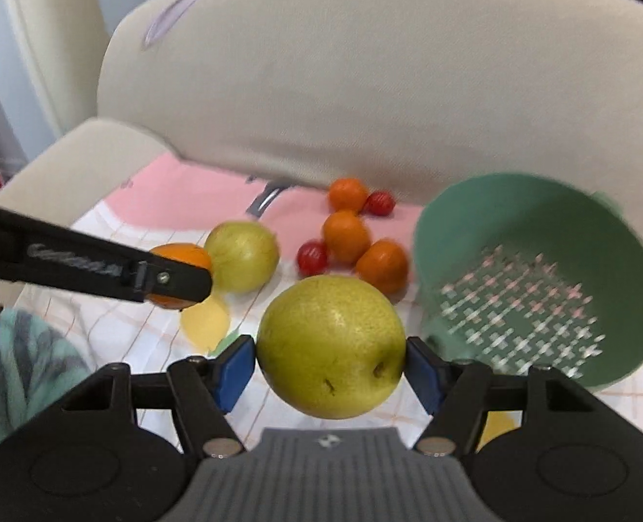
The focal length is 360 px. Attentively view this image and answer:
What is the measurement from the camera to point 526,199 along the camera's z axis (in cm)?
28.4

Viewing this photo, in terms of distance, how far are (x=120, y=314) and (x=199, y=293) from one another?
199mm

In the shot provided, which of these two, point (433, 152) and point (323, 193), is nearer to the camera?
point (433, 152)

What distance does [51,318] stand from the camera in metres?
0.312

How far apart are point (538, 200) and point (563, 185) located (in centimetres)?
2.8

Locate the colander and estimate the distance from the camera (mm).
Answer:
(537, 282), 291 mm

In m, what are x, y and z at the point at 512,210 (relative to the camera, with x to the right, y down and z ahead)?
(0.170, -0.045, 0.293)

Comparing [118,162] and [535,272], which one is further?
[118,162]

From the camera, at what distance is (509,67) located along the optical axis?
0.291m

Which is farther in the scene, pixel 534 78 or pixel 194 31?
pixel 194 31

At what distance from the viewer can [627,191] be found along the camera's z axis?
0.282 m

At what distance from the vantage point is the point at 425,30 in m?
0.312

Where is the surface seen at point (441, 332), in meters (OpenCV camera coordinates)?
(0.066, 0.040, 0.193)

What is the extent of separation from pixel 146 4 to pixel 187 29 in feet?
0.556

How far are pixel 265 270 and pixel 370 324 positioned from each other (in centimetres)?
21.7

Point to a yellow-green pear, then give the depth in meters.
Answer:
[331, 346], 0.115 meters

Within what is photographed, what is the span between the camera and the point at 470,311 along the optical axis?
0.284 m

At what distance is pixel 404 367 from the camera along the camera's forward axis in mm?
127

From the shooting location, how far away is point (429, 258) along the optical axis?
0.263 meters
